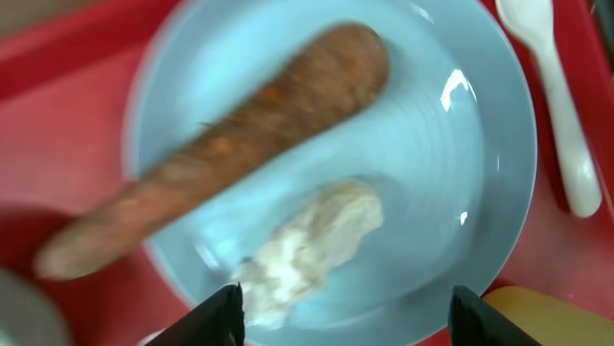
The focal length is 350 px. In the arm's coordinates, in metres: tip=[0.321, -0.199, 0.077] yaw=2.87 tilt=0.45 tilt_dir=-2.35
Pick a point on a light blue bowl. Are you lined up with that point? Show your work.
Light blue bowl: pixel (438, 145)
Where the gripper would land: (317, 251)
Offset right in the picture ≈ 0.067 m
Offset up in the picture ≈ 0.046 m
Picture right, in the arm's axes = (cos(yaw), sin(yaw)) = (cos(2.87), sin(2.87)) = (-0.963, 0.268)
Picture up, in the arm's axes = (-sin(yaw), cos(yaw)) = (-0.268, -0.963)
Move = offset right × picture right + offset up × picture up = 0.067 × (-0.963, 0.268) + 0.046 × (-0.268, -0.963) = (-0.077, -0.026) m
New position = tip + move = (0.321, -0.199) + (-0.077, -0.026) = (0.244, -0.225) m
Distance to move = √((-0.077)² + (-0.026)²) = 0.081 m
Lined up (within 0.02 m)? 0.081 ≥ 0.02, so no
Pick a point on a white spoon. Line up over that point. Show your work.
White spoon: pixel (533, 15)
Where the gripper would land: (317, 251)
Offset right in the picture ≈ 0.116 m
Offset up in the picture ≈ 0.113 m
Picture right, in the arm's axes = (cos(yaw), sin(yaw)) = (cos(2.87), sin(2.87)) = (-0.963, 0.268)
Picture up, in the arm's axes = (-sin(yaw), cos(yaw)) = (-0.268, -0.963)
Move = offset right × picture right + offset up × picture up = 0.116 × (-0.963, 0.268) + 0.113 × (-0.268, -0.963) = (-0.142, -0.078) m
New position = tip + move = (0.321, -0.199) + (-0.142, -0.078) = (0.179, -0.277) m
Distance to move = √((-0.142)² + (-0.078)²) = 0.162 m
Lined up to begin with (within 0.02 m)? 0.162 ≥ 0.02, so no
